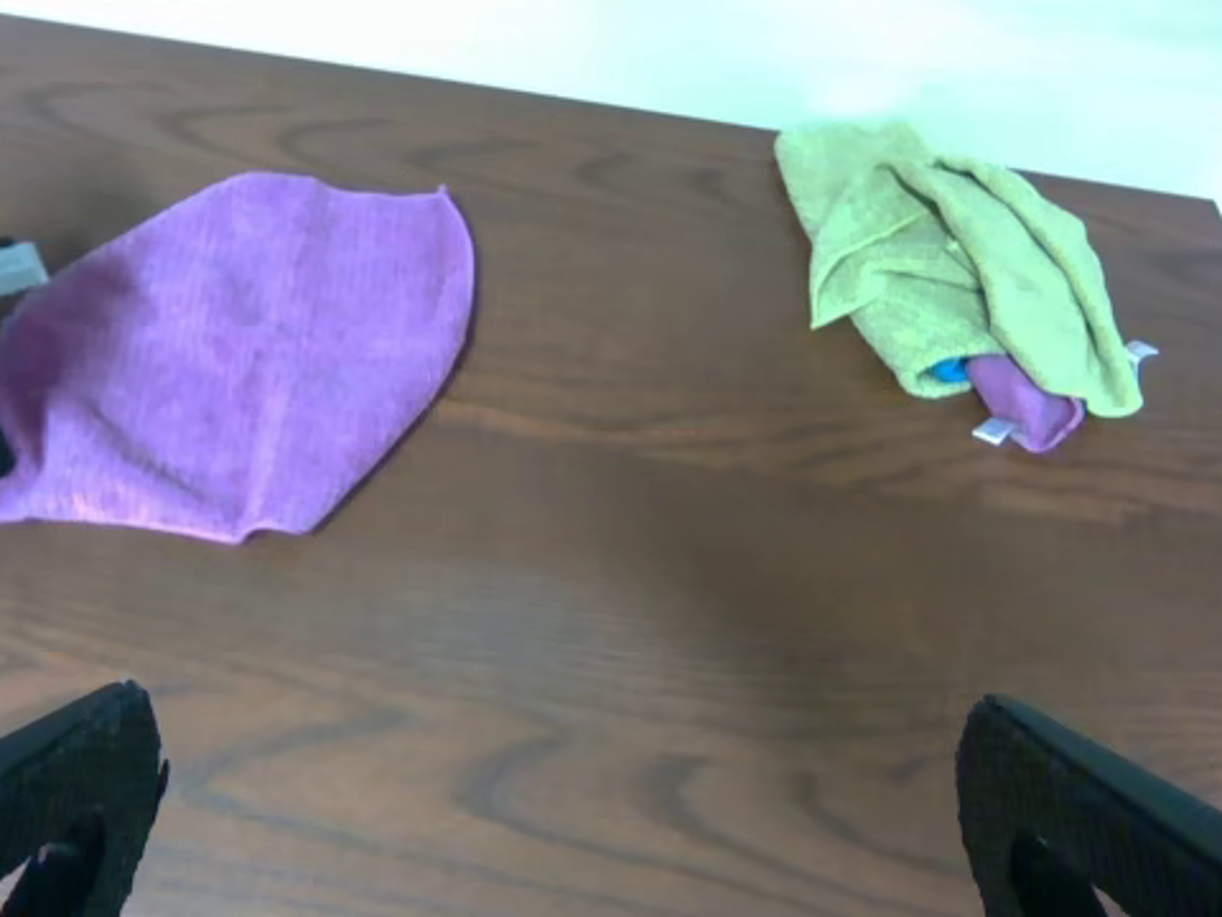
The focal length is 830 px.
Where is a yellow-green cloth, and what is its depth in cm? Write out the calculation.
Position in the image: (955, 266)
Opposite edges: (946, 393), (971, 160)
Apparent size = sqrt((971 - 946)^2 + (393 - 160)^2) = 234 px
Real size ≈ 16.8 cm
Depth = focal length * real size / apparent size = 830 * 16.8 / 234 = 59.6 cm
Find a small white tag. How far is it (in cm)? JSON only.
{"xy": [1, 271], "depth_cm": 43.6}
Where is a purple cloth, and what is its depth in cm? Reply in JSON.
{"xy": [1047, 416], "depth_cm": 52.9}
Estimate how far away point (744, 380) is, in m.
0.56
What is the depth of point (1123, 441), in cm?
56.4
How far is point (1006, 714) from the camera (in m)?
0.09
